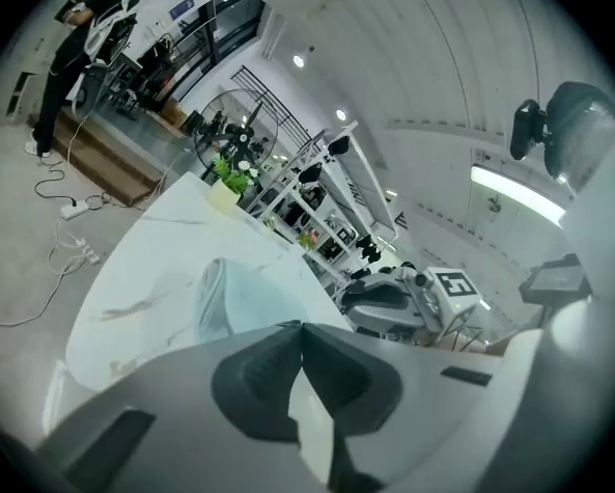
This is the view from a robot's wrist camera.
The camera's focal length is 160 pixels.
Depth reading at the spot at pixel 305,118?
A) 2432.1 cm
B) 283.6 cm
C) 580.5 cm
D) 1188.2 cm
C
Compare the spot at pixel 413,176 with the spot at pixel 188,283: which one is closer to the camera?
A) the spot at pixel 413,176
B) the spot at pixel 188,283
B
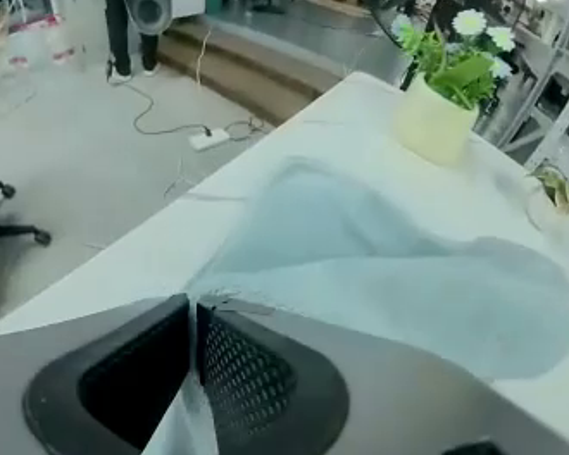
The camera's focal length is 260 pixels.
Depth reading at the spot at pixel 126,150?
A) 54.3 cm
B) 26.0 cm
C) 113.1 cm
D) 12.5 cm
C
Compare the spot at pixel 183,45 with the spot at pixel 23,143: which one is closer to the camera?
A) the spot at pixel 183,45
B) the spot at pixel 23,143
B
